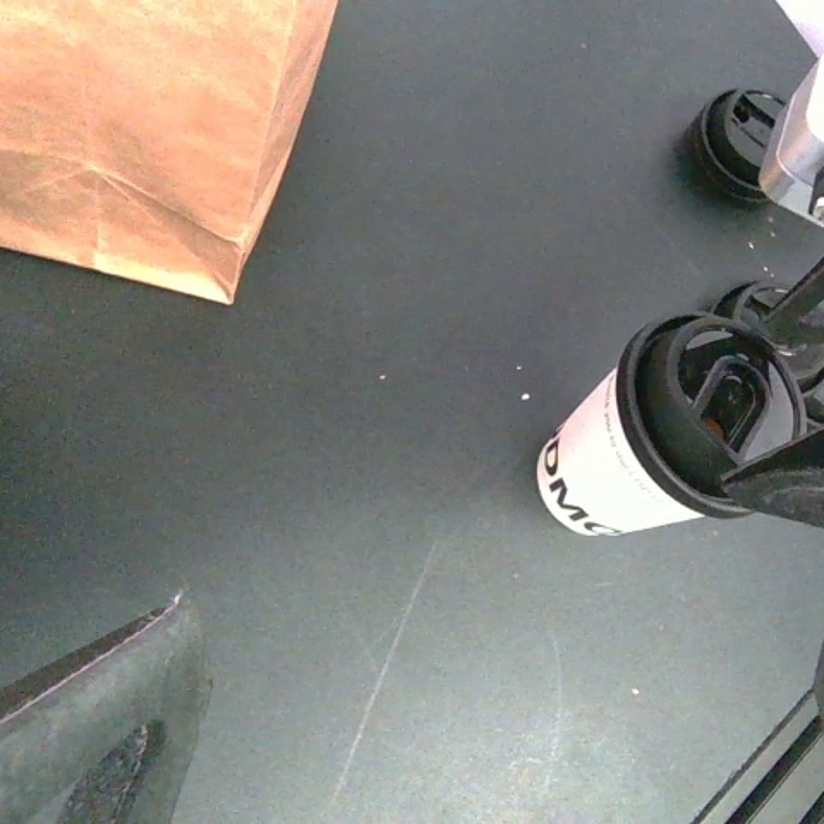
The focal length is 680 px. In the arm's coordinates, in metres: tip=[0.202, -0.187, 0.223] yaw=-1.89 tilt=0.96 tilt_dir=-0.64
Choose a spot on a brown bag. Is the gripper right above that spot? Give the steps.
Brown bag: pixel (127, 129)
Spot straight below the gripper: (297, 704)
Offset right in the image: about -0.098 m
Offset up in the image: about 0.177 m
Image right, in the arm's axes = (cos(yaw), sin(yaw)) = (cos(-1.89), sin(-1.89)) = (-0.314, -0.949)
Image up, in the arm's axes = (-sin(yaw), cos(yaw)) = (0.949, -0.314)
Move = offset right * image right + offset up * image up = -0.098 * (-0.314, -0.949) + 0.177 * (0.949, -0.314) = (0.199, 0.037) m
New position = tip + move = (0.202, -0.187) + (0.199, 0.037) = (0.401, -0.150) m
Distance to move = sqrt(0.199^2 + 0.037^2) = 0.202 m
Lined up (within 0.02 m)? 0.202 >= 0.02, so no
